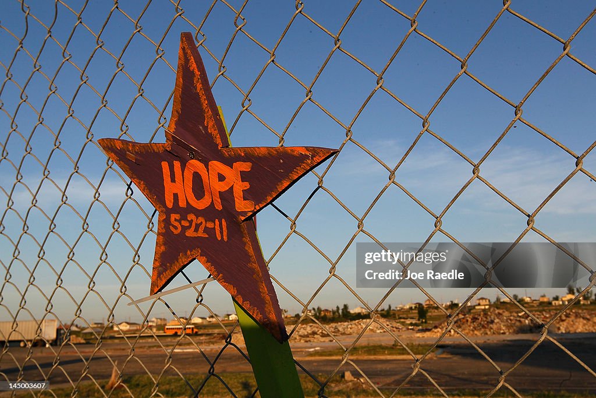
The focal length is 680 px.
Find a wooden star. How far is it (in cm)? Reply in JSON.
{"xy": [211, 193], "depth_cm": 69.7}
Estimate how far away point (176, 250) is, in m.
0.705
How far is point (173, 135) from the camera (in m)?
0.701
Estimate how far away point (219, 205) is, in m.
0.696
